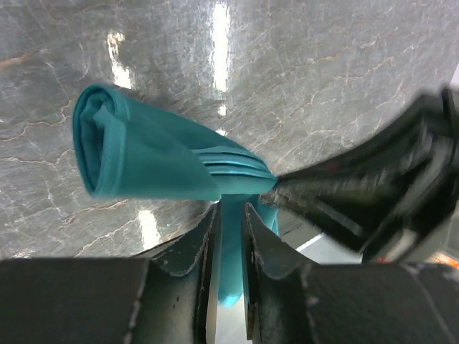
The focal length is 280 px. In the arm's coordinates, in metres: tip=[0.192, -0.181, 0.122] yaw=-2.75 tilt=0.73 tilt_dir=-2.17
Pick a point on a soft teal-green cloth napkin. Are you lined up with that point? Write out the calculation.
Soft teal-green cloth napkin: pixel (158, 155)
Where the gripper would land if it went straight down: (212, 193)
Offset right in the image ≈ -0.025 m
Offset up in the image ≈ 0.030 m
Image right, in the arm's axes = (cos(yaw), sin(yaw)) = (cos(-2.75), sin(-2.75)) = (-0.924, -0.382)
Image up, in the arm's axes = (-sin(yaw), cos(yaw)) = (0.382, -0.924)
Move = offset right × image right + offset up × image up = -0.025 × (-0.924, -0.382) + 0.030 × (0.382, -0.924) = (0.035, -0.018) m
Goal = tip + move = (0.192, -0.181) + (0.035, -0.018) = (0.227, -0.199) m
Length of the move = √(0.035² + (-0.018)²) = 0.039 m
Lined up (within 0.02 m)? 0.039 ≥ 0.02, so no
